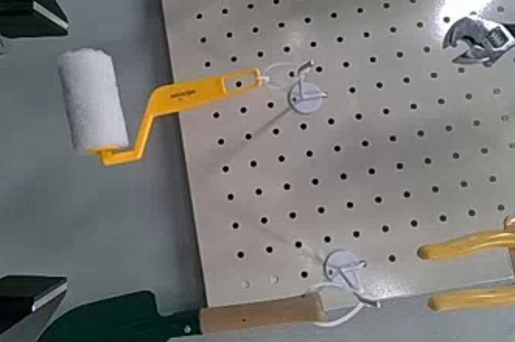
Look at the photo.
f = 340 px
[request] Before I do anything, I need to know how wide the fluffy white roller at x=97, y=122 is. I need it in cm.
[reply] Approximately 3.8 cm
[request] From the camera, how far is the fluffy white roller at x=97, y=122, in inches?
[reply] Approximately 9.9 in
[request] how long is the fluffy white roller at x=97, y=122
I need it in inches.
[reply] Approximately 3.0 in
